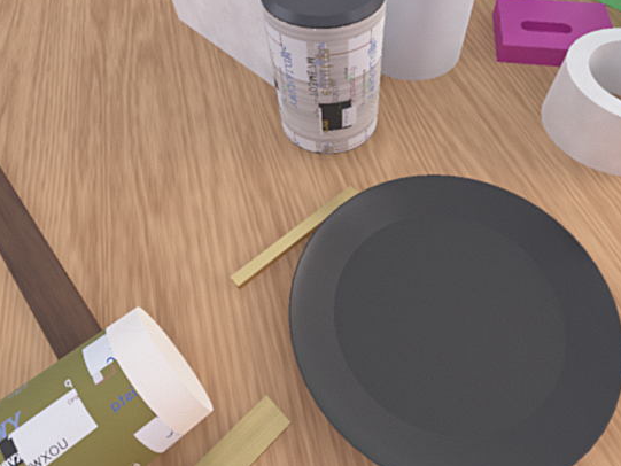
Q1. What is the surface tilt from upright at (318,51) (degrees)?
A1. 0

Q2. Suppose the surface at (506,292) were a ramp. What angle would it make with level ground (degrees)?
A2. 0

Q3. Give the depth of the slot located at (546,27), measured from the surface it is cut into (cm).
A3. 0.8

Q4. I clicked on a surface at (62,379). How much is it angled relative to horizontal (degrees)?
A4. 18

